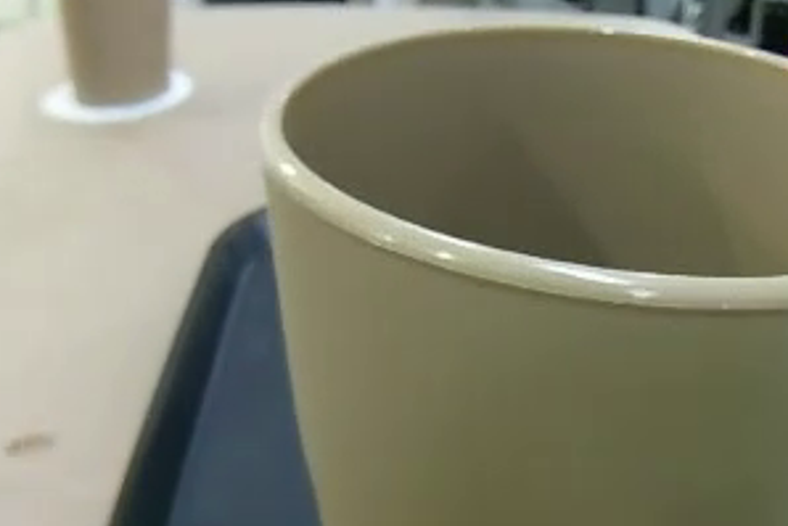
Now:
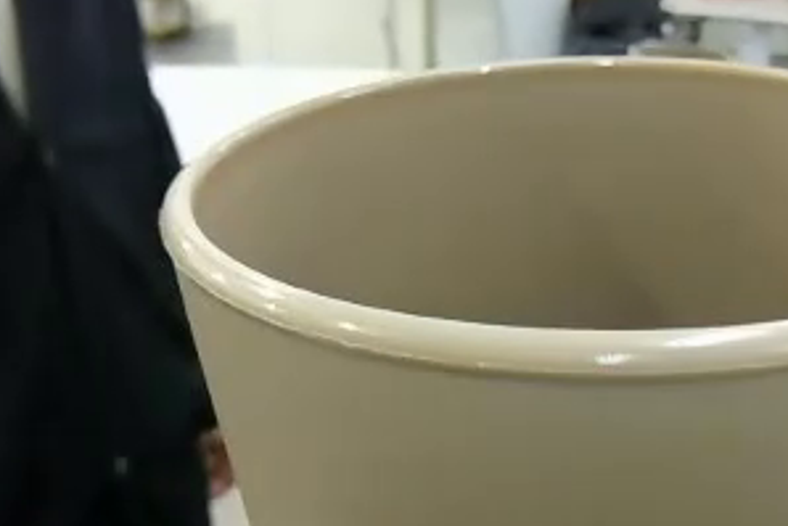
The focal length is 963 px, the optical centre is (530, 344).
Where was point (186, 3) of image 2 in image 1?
out of view
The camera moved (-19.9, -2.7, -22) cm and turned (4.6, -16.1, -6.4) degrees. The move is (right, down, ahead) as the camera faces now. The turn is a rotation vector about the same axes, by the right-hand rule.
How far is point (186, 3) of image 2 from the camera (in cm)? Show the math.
Same point in image 1: out of view, so can't triangulate
Estimated depth ≈ 514.9 cm
